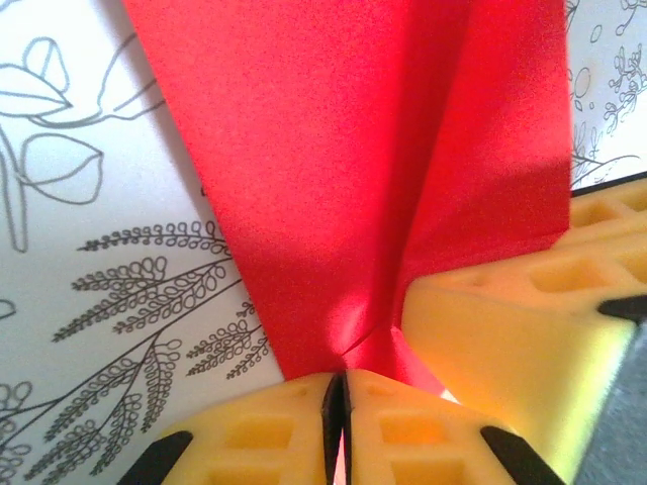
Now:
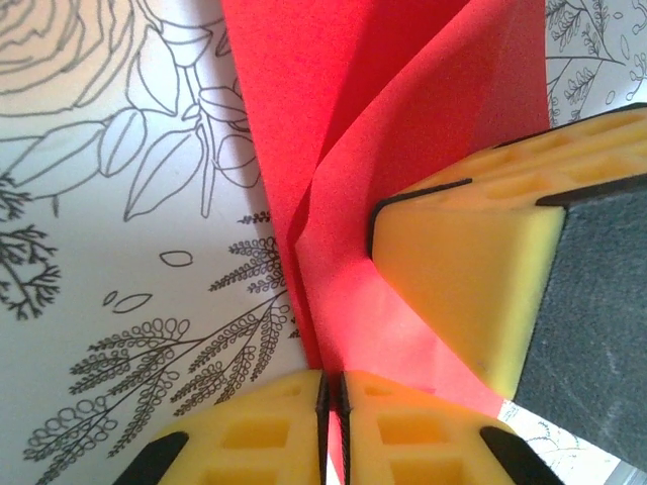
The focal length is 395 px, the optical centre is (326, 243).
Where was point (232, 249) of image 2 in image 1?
[77, 285]
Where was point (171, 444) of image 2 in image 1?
on the gripper
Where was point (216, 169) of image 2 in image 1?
[25, 184]
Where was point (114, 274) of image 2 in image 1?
out of view
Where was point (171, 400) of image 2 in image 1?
[25, 478]
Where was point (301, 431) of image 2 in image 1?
on the gripper
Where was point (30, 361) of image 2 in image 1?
out of view
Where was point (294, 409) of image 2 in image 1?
on the gripper
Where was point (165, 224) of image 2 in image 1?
out of view
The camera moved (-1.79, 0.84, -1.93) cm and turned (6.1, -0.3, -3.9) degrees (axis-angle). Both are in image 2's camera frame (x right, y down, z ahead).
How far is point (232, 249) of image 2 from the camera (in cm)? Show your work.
Match in image 1: (77, 285)
Lens distortion: small
Without the rotation = (77, 285) rotated by (-6.1, 0.3, 3.9) degrees = (72, 311)
Disparity in x = 72 − 232 = -160 px
Pixels from centre = 72 − 326 = -254 px
Depth = (focal length × move right − pixels from centre × move ahead) / disparity = (395 × (-1.79) − (-254) × (-1.93)) / (-160) = (-707.05 − 490.22) / (-160) = -1197.27 / (-160) = 7.5 cm
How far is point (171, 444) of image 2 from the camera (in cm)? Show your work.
Match in image 1: it moves with the camera, so can't triangulate
Depth ≈ 6.0 cm
